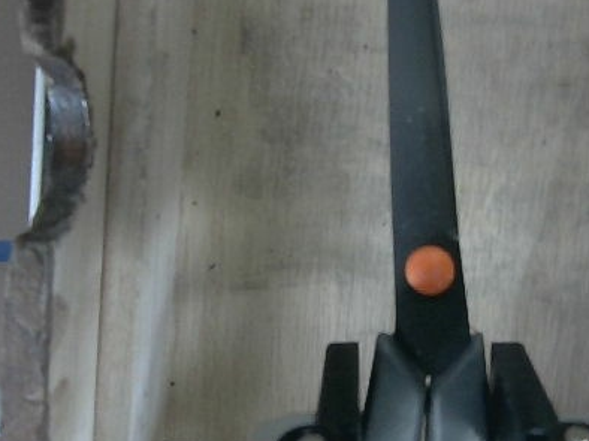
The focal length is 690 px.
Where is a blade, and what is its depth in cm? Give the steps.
Location: (431, 323)
Edges: (390, 115), (446, 113)
Apparent size = √((446 - 390)² + (115 - 113)²) = 56 px
True size ≈ 1.1 cm
Distance from the camera = focal length · true size / apparent size = 690 · 1.1 / 56 = 13.6 cm
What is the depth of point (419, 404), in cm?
13.7
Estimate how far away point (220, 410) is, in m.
0.21
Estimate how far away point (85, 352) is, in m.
0.16
